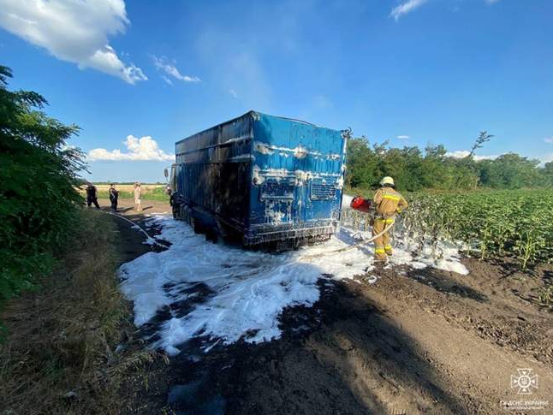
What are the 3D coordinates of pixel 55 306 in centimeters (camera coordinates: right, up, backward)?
(-274, -123, -302)

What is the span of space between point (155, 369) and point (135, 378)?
7.2 inches

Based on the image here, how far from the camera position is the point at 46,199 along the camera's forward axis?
4.11m

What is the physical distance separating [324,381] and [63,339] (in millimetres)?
2439

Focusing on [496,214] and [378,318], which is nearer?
[378,318]

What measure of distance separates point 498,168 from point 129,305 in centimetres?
6882

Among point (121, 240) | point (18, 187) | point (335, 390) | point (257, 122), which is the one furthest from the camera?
point (121, 240)

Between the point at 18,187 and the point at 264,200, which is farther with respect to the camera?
the point at 264,200

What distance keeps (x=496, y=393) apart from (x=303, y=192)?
4.17 meters

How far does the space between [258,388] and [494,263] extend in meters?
5.97

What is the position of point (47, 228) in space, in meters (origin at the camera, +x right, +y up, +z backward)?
(-4.26, -0.40, -4.53)

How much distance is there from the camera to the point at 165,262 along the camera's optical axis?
18.7 feet

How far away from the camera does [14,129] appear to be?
3.38 m

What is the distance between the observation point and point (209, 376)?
220 centimetres

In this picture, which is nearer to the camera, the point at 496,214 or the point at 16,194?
the point at 16,194

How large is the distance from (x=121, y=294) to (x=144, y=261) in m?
1.96

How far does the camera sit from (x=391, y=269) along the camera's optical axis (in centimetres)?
495

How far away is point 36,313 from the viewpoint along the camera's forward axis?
2867 mm

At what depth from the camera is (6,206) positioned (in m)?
2.21

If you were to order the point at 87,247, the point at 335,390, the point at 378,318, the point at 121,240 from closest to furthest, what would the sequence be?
1. the point at 335,390
2. the point at 378,318
3. the point at 87,247
4. the point at 121,240

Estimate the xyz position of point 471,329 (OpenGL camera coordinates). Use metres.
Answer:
(2.37, -1.49, -2.98)

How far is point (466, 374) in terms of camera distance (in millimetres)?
2286

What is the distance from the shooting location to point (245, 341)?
270 centimetres
